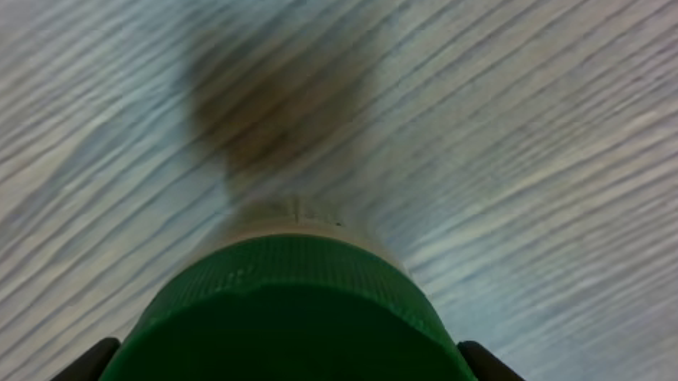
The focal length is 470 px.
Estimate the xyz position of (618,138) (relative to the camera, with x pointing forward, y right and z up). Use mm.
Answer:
(215, 123, 23)

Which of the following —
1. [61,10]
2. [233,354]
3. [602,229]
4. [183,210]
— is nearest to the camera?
[233,354]

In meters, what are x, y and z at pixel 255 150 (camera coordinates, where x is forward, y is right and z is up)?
(0.194, -0.035, 0.017)

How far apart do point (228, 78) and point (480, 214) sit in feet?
0.415

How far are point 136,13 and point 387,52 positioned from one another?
9.8 centimetres

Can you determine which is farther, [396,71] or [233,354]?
[396,71]

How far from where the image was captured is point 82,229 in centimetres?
19.4

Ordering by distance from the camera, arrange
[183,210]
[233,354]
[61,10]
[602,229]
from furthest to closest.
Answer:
1. [602,229]
2. [183,210]
3. [61,10]
4. [233,354]

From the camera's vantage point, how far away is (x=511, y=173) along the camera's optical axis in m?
0.213

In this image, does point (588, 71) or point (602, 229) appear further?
point (602, 229)

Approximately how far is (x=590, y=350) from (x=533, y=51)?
0.533 ft

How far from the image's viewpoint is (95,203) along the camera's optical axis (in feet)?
0.626

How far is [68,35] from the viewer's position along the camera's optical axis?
168 millimetres

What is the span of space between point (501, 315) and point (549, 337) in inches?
1.24

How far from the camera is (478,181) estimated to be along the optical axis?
0.213m

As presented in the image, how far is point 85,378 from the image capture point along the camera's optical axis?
7.2 cm

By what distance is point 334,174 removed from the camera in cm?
20.2

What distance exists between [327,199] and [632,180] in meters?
0.141

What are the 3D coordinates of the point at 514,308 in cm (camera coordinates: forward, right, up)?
(23.9, 8.7, -5.9)

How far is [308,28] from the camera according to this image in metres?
0.180

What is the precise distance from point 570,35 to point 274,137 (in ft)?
0.418

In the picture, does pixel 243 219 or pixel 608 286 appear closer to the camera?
pixel 243 219

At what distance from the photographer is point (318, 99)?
191mm
